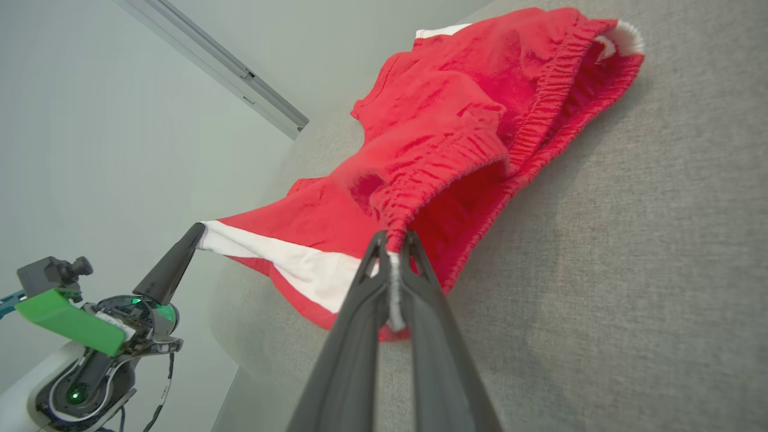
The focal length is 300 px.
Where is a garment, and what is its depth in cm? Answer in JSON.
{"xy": [542, 59], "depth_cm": 15.9}
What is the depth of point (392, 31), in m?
0.72
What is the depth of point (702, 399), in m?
0.09
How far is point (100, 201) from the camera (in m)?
0.65
